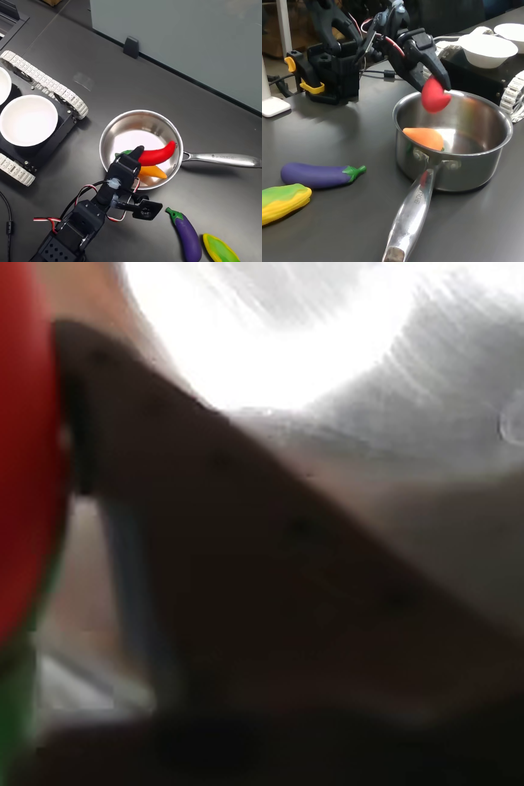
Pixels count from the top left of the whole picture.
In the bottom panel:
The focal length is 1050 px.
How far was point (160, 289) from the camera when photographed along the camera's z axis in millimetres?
269

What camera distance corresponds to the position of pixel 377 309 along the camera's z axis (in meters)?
0.239

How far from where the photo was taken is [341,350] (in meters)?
0.249

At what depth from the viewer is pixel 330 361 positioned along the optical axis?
0.252 meters

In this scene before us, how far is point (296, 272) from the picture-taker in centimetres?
24.7

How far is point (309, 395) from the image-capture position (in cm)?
25.9

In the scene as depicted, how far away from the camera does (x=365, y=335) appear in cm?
24.3

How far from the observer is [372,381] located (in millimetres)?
248

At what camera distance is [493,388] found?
0.229 meters
